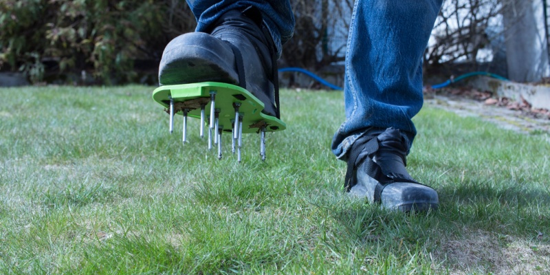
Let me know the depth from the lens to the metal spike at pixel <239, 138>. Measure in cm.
111.6 cm

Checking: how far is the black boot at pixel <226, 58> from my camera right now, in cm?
110.3 cm

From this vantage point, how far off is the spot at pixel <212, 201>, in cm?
124.3 cm

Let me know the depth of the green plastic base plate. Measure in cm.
109.9 cm

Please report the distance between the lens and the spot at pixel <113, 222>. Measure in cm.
115.3 cm

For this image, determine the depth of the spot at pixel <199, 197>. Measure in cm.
125.4 cm

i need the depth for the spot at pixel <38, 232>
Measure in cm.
111.3 cm

